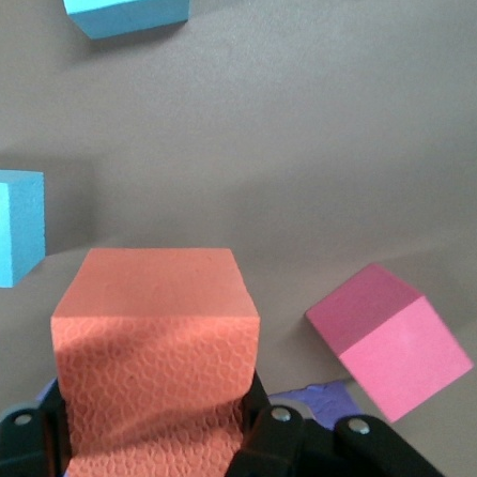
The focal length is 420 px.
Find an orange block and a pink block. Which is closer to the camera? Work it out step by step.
Orange block: pixel (155, 326), depth ≈ 11.7 cm
Pink block: pixel (381, 326), depth ≈ 23.2 cm
Compare the depths: 11.7 < 23.2
Closer to the camera: orange block
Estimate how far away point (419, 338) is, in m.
0.233
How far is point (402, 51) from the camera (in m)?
0.255
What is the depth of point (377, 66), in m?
0.257
